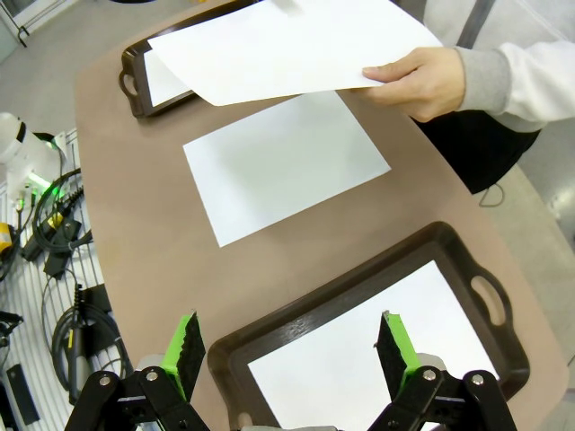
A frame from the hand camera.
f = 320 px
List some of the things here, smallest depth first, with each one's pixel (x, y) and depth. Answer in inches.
1. brown tray: [228, 359]; 16.0 in
2. brown tray: [133, 76]; 24.8 in

